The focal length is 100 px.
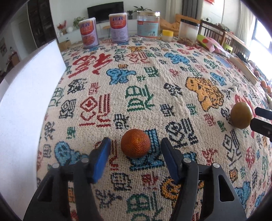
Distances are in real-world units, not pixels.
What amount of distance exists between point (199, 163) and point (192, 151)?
19 mm

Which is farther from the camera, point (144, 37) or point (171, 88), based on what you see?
point (144, 37)

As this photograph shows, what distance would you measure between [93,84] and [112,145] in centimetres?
12.6

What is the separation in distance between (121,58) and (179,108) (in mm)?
194

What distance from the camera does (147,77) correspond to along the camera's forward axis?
0.194m

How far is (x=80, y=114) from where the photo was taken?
14.8 cm

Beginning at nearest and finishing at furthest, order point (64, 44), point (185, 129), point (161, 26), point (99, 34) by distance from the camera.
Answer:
point (185, 129), point (161, 26), point (64, 44), point (99, 34)

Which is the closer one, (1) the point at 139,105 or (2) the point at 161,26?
(1) the point at 139,105

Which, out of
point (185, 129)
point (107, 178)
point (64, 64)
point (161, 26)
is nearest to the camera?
point (107, 178)

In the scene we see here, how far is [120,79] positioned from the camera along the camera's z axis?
0.633 ft

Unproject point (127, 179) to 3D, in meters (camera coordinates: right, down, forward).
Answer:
(-0.009, 0.074, 0.099)

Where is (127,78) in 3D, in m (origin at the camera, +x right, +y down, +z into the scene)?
(-0.014, -0.065, 0.193)

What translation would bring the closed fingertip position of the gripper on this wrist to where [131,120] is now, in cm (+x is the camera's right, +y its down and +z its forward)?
(-0.4, -2.4, 1.1)

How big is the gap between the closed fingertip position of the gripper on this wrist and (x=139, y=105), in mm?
52

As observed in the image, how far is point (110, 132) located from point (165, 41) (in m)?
0.410

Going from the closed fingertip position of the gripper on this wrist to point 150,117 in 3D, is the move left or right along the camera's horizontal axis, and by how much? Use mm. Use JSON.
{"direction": "right", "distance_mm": 22}

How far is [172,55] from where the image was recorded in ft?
0.841

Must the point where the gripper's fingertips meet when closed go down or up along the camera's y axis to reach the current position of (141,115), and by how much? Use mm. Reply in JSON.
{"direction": "up", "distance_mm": 31}

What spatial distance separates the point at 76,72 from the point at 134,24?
2.613 metres

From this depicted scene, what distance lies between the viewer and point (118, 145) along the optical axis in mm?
123

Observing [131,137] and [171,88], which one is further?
[171,88]

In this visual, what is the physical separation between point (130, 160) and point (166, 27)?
2.050 metres

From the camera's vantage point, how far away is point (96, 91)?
0.577 ft

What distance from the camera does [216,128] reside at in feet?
0.421

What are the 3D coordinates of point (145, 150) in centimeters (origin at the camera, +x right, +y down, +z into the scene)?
(1.1, 3.7, 9.9)

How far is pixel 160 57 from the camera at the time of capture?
0.799ft

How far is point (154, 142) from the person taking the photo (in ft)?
0.407
